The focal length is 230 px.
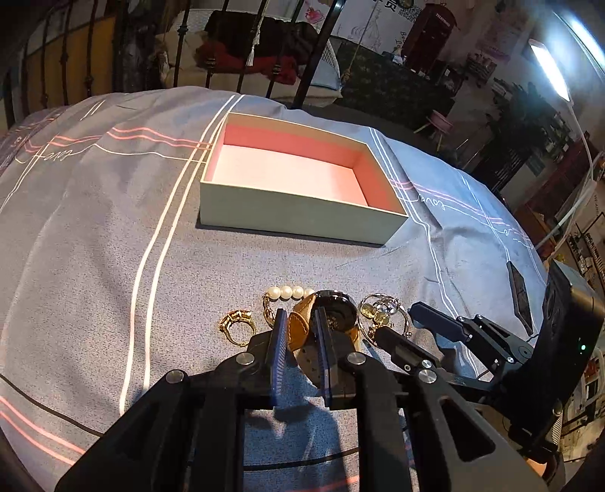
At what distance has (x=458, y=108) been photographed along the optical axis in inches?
83.24

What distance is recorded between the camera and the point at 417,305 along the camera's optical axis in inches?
7.22

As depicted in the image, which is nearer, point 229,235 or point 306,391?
point 306,391

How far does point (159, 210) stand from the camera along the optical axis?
0.179 m

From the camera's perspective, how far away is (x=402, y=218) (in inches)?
8.44

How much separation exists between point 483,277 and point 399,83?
8.504 feet

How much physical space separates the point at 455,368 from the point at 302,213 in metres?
0.208

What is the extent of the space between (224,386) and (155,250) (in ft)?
0.447

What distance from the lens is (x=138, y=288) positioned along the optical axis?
0.435 feet

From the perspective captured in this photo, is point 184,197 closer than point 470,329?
No

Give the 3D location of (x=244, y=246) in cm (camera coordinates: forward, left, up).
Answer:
(19.0, 4.8, 0.7)

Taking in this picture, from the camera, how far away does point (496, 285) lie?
282 millimetres

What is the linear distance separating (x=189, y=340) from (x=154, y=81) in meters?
1.410

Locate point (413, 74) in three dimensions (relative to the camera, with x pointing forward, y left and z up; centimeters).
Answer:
(177.6, -123.3, 200.3)

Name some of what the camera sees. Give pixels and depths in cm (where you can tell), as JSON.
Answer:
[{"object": "open pale-green box", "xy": [303, 220], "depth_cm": 20.2}, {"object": "dark phone", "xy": [518, 291]}, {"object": "gold ring", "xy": [236, 326]}, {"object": "watch", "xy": [335, 310], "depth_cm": 14.2}, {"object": "pearl bracelet", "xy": [287, 292]}]

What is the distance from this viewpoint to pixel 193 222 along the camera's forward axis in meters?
0.189

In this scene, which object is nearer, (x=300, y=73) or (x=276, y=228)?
(x=276, y=228)

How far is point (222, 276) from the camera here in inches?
6.50
